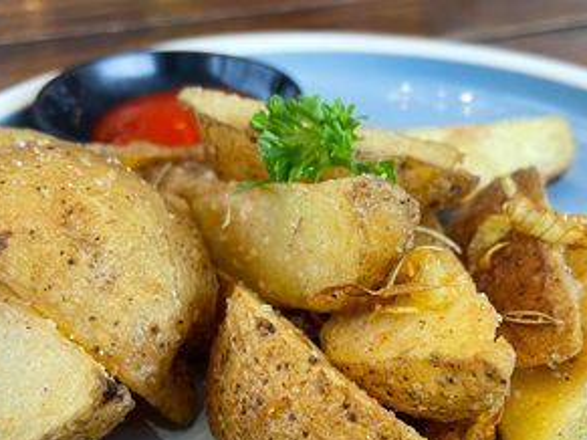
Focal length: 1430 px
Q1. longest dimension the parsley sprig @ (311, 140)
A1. Around 3.9 cm

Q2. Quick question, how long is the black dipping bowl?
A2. Around 9.2 cm

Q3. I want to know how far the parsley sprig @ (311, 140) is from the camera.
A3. Around 37.5 cm

